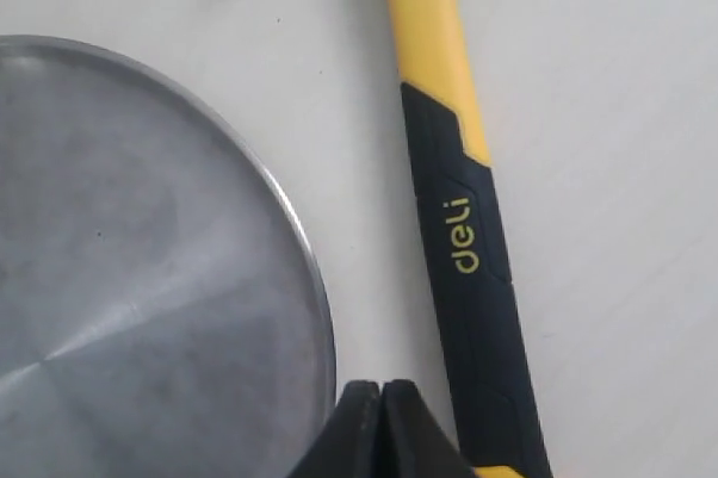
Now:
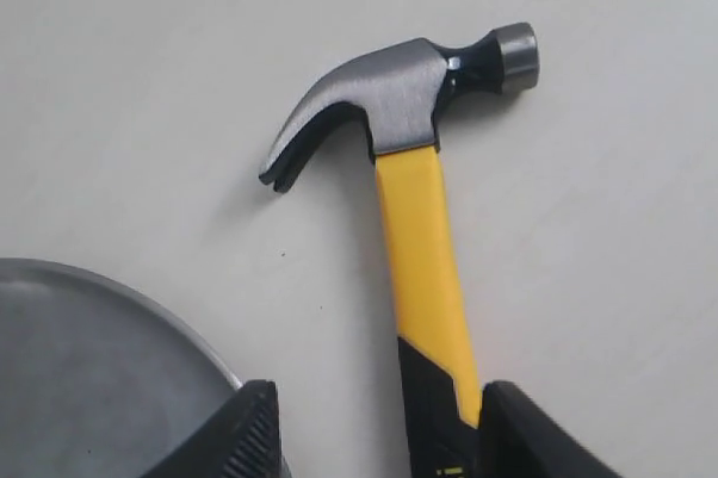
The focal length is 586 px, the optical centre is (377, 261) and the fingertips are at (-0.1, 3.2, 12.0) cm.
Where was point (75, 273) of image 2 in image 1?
[71, 46]
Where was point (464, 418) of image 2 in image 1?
[468, 152]
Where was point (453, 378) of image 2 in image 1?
[457, 114]
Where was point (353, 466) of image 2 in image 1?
[361, 224]
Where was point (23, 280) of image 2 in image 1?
[21, 56]
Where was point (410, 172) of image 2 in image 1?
out of view
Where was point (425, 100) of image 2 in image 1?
out of view
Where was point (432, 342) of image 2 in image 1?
[434, 81]
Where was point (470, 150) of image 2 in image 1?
out of view
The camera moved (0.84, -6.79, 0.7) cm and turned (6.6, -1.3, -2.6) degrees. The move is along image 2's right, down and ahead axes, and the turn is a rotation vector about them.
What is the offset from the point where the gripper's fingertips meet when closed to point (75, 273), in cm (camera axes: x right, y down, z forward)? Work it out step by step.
Same point in image 1: (71, 46)
Lens distortion: small
Corrected for the turn = (71, 46) rotated by (-6.6, 1.3, 2.6) degrees = (106, 109)
Parallax in y = 109 - 273 = -164 px
Pixels from centre = 109 - 261 = -152 px
Depth = (focal length * move down - pixels from centre * move ahead) / parallax = (586 * (-6.79) - (-152) * 0.7) / (-164) = (-3978.94 - (-106.4)) / (-164) = -3872.54 / (-164) = 23.6 cm
Right of the camera ≈ -12.0 cm
Down from the camera ≈ 0.5 cm
From the fingertips = (right, down, depth) - fingertips = (-12.0, 0.5, 23.6) - (-0.1, 3.2, 12.0) = (-11.9, -2.7, 11.6) cm
Between the fingers? no
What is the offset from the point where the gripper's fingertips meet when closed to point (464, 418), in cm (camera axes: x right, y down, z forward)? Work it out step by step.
Same point in image 1: (468, 152)
Lens distortion: small
Corrected for the turn = (468, 152) rotated by (-6.6, 1.3, 2.6) degrees = (484, 225)
Parallax in y = 225 - 418 = -193 px
Pixels from centre = 225 - 261 = -36 px
Depth = (focal length * move down - pixels from centre * move ahead) / parallax = (586 * (-6.79) - (-36) * 0.7) / (-193) = (-3978.94 - (-25.2)) / (-193) = -3953.74 / (-193) = 20.5 cm
Right of the camera = (x - centre x) * depth / focal length = (464 - 377) * 20.5 / 586 = 3.0 cm
Down from the camera = (y - centre y) * depth / focal length = (418 - 261) * 20.5 / 586 = 5.5 cm
From the fingertips = (right, down, depth) - fingertips = (3.0, 5.5, 20.5) - (-0.1, 3.2, 12.0) = (3.1, 2.3, 8.5) cm
Between the fingers? no
